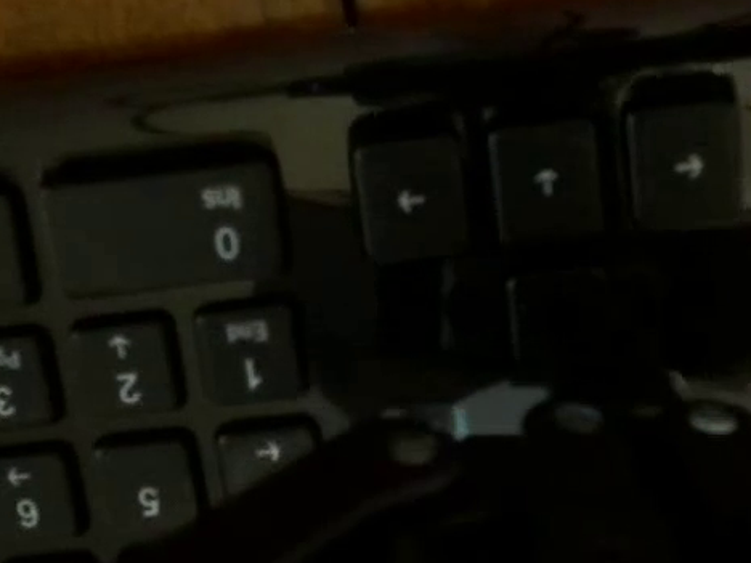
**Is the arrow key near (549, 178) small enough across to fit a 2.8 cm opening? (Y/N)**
Y

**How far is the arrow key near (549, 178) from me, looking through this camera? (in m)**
It's about 0.164 m away.

